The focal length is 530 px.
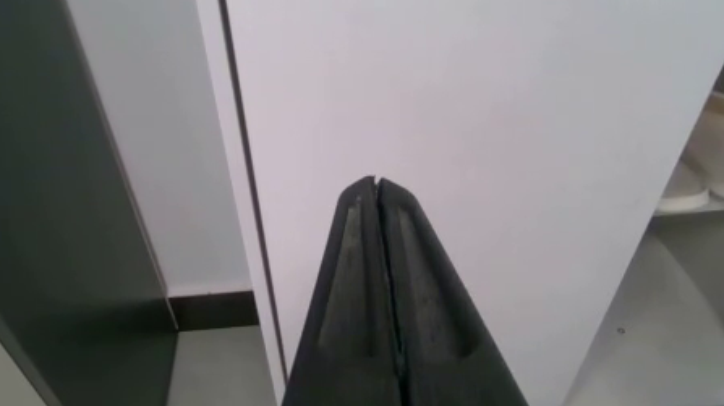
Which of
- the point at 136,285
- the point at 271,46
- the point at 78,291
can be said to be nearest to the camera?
the point at 271,46

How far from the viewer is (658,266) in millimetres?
667

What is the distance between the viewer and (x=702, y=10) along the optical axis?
26.5 cm

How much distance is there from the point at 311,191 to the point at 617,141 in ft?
0.581

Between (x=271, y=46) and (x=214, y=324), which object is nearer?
(x=271, y=46)

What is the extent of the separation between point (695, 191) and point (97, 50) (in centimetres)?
55.8

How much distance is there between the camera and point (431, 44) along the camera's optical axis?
25.9 centimetres

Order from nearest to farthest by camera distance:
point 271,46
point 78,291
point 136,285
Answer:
point 271,46 → point 78,291 → point 136,285

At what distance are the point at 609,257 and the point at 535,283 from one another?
5.2cm

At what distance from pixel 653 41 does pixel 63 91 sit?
0.467m

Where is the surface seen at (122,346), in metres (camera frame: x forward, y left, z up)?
(0.557, 0.263, -0.159)

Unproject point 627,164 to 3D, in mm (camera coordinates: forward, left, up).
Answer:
(318, -156, 22)

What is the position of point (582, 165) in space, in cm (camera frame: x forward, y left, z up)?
(31.5, -12.8, 2.1)

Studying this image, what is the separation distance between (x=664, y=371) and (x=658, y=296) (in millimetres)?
101

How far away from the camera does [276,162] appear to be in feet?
0.956

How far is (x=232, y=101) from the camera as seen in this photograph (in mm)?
267

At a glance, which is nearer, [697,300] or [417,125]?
[417,125]

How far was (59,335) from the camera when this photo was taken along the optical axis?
0.424 meters

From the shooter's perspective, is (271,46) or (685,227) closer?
(271,46)

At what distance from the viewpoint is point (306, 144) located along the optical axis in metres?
0.286

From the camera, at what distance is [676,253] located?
675mm

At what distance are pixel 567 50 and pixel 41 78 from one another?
40.7cm

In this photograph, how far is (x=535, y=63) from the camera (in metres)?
0.272
